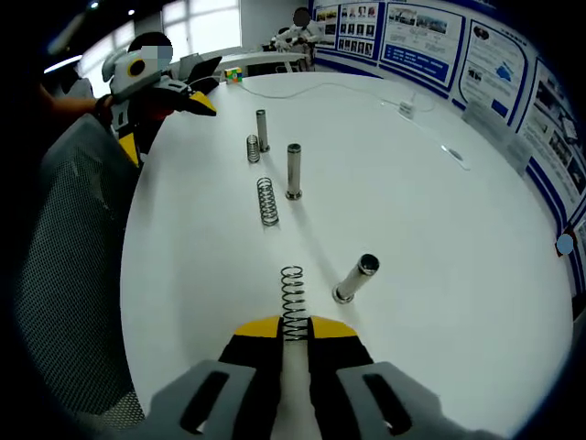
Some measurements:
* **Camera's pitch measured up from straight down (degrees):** 37
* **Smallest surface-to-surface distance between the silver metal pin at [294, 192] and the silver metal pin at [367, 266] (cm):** 9.5
